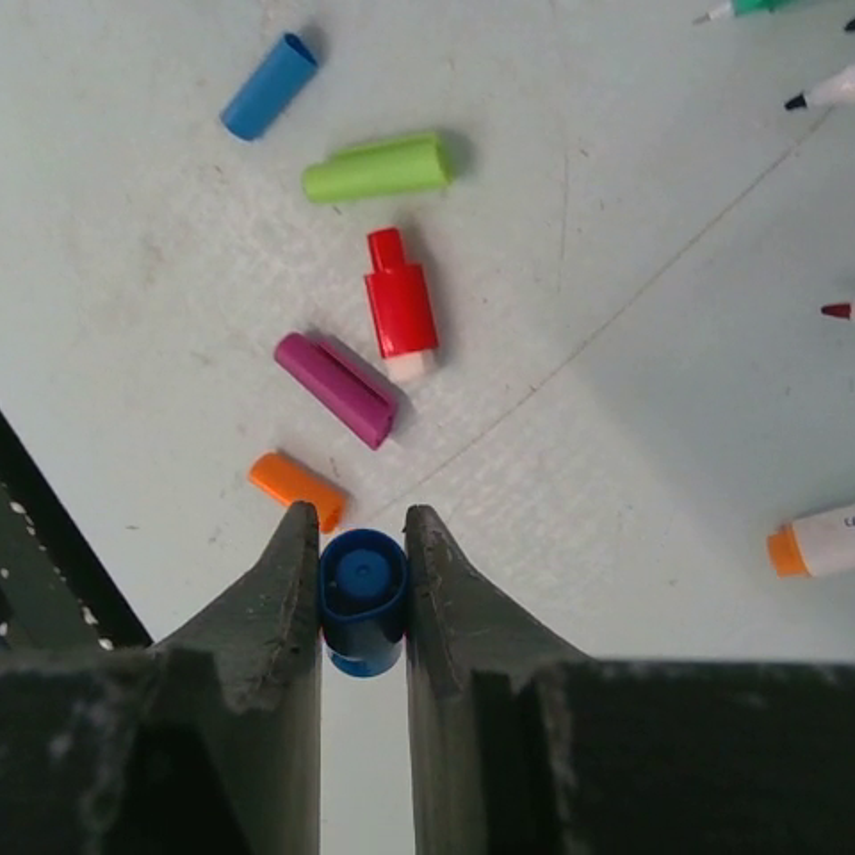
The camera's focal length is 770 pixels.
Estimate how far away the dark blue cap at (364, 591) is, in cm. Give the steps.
True span: about 2.5 cm
Edges: (364, 529), (364, 675)
Span in the image = 675 - 529 = 146 px
Distance from the camera = focal length * true span / span in the image = 770 * 2.5 / 146 = 13.2 cm
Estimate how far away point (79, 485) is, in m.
0.29
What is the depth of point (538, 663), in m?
0.07
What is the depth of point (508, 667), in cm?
7.4
